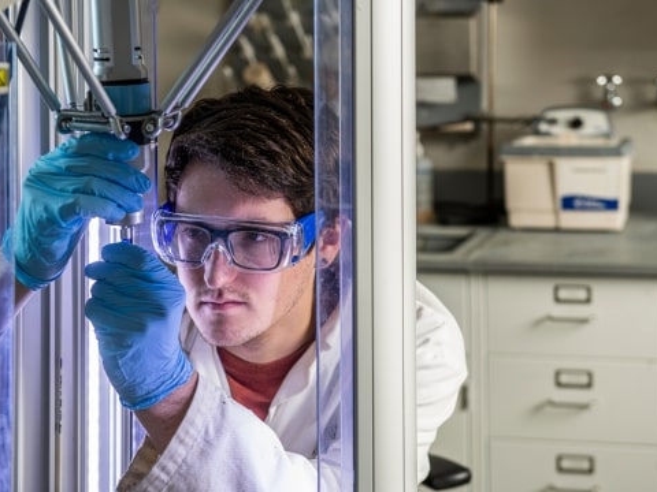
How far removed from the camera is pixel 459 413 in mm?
3090

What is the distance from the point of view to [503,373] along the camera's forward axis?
3.07m

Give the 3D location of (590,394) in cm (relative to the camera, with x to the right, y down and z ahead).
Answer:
(59, 33, 302)

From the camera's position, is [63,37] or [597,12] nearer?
[63,37]

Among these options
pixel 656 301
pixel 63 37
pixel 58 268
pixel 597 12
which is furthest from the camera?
pixel 597 12

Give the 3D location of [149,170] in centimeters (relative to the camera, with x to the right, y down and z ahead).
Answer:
(-13, -6, 101)

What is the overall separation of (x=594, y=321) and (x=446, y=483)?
117 centimetres

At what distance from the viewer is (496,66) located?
3.66 metres

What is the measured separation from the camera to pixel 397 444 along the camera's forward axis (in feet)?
3.02

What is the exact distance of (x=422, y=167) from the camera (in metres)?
3.51

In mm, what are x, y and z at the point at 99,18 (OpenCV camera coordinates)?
(-163, -162, 954)

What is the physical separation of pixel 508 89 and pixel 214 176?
8.98 feet

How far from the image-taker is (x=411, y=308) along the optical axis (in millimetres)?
936

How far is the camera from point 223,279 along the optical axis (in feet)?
3.31

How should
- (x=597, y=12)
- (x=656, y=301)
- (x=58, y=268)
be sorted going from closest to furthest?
(x=58, y=268), (x=656, y=301), (x=597, y=12)

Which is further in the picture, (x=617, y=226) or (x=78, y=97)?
(x=617, y=226)

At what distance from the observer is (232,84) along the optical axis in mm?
1004

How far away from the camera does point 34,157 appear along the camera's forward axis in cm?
103

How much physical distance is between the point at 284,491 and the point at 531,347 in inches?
83.7

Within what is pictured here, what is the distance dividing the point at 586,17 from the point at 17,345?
2.79 metres

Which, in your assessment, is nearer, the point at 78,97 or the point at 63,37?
the point at 63,37

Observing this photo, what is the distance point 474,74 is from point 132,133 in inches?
109

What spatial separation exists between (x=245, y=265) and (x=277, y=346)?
64mm
